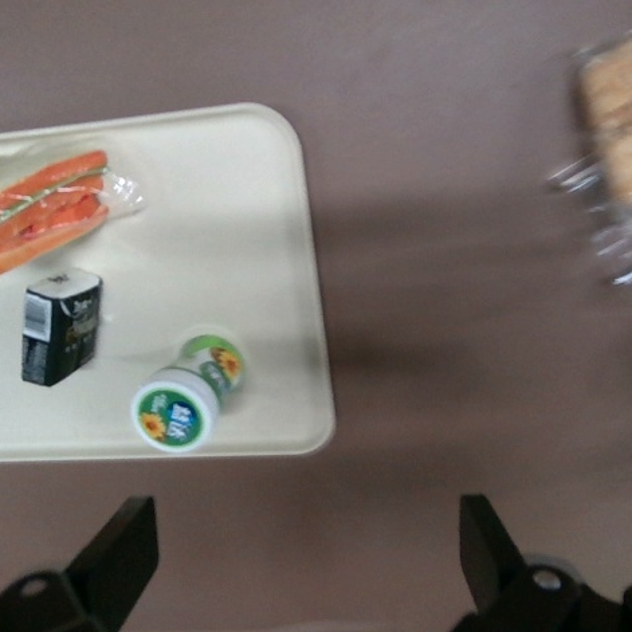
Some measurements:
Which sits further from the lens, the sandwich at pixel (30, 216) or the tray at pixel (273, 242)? the tray
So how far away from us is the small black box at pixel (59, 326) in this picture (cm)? 35.4 centimetres
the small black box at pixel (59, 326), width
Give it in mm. 55 millimetres
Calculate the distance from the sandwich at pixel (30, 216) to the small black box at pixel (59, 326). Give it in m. 0.078 metres
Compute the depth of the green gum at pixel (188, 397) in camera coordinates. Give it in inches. 12.9 inches
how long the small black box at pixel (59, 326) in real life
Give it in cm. 8.0 centimetres
